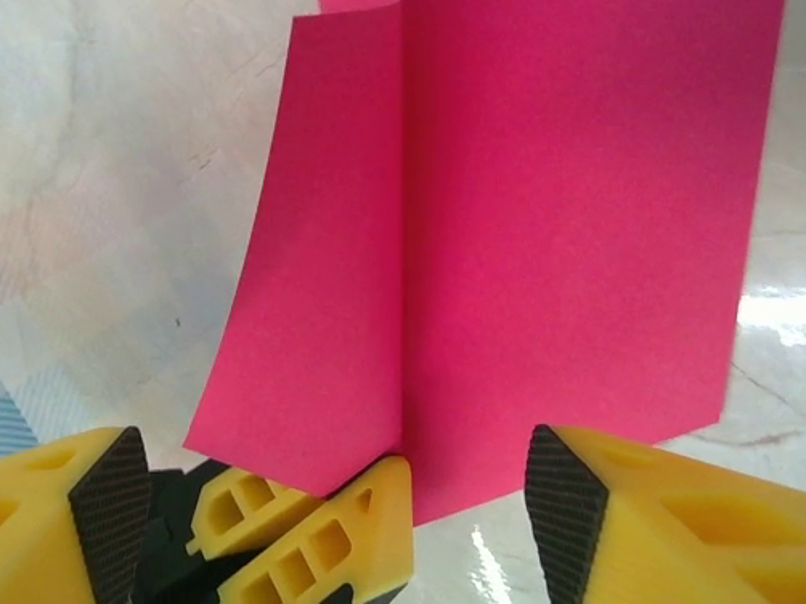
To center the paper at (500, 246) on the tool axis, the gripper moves 3.9 centimetres right and 0.1 centimetres up.
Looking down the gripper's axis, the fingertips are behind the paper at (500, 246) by 6.3 centimetres.
